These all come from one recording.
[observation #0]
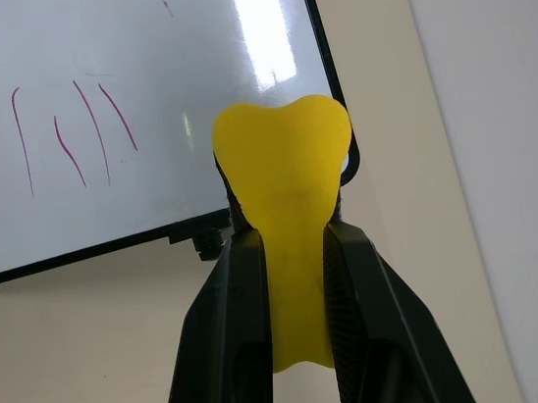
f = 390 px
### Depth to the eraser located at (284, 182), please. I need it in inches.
3.5 in

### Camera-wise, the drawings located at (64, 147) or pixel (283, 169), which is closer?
pixel (283, 169)

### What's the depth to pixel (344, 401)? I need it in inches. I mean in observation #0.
2.9 in

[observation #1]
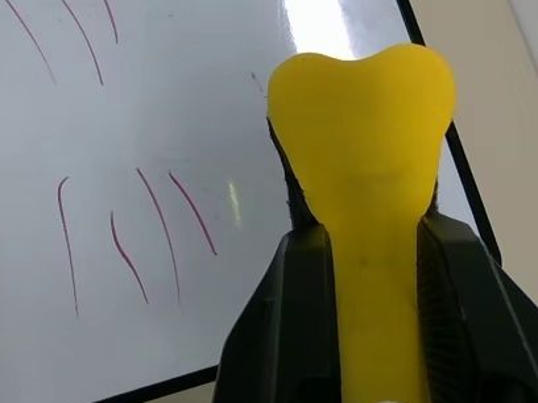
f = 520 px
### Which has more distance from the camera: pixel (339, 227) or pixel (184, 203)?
pixel (184, 203)

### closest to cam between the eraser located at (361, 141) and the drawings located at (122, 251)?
the eraser

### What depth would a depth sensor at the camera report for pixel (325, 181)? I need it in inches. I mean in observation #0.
3.7 in

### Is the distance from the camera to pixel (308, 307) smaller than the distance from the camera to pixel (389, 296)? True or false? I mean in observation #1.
true

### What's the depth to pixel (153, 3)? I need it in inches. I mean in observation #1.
8.8 in

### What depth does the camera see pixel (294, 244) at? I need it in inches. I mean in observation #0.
3.6 in

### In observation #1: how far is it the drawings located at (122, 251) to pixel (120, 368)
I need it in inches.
1.7 in

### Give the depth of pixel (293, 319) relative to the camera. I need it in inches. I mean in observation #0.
3.5 in

